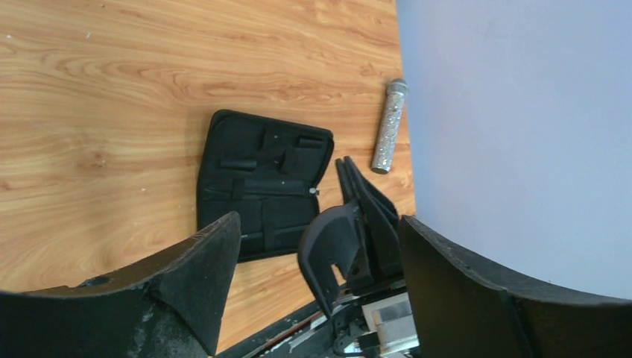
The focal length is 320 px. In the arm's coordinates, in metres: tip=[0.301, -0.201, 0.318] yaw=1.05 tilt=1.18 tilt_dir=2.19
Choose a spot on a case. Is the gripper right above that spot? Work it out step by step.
Case: pixel (266, 156)
Going straight down, the gripper lands at: (126, 216)
Error right in the image ≈ 0.169 m
Error up in the image ≈ 0.089 m
Image right, in the arm's axes = (cos(yaw), sin(yaw)) = (cos(1.05), sin(1.05)) = (0.498, 0.867)
Image up, in the arm's axes = (-sin(yaw), cos(yaw)) = (-0.867, 0.498)
Move = error right × image right + error up × image up = 0.169 × (0.498, 0.867) + 0.089 × (-0.867, 0.498) = (0.007, 0.191) m
Goal = tip + move = (0.301, -0.201) + (0.007, 0.191) = (0.308, -0.010) m
Distance to move = √(0.007² + 0.191²) = 0.191 m
Lined up (within 0.02 m)? 0.191 ≥ 0.02, so no
